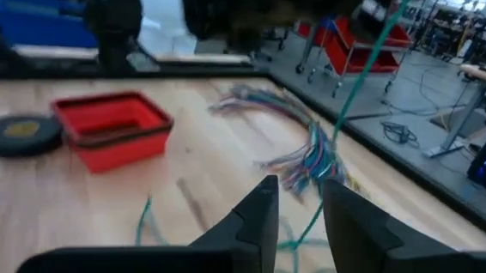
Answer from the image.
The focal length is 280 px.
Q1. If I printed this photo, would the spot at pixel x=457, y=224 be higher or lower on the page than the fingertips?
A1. Lower

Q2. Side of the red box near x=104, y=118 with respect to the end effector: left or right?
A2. Left

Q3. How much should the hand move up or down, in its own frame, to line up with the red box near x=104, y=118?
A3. 5.2 centimeters down

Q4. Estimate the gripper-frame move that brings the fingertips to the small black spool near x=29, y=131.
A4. 30.9 centimeters to the left / 5.0 centimeters down / 21.9 centimeters forward

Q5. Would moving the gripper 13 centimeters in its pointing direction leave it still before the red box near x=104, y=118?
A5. Yes

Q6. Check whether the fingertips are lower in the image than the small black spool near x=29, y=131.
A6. Yes

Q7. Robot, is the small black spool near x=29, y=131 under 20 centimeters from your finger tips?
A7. No

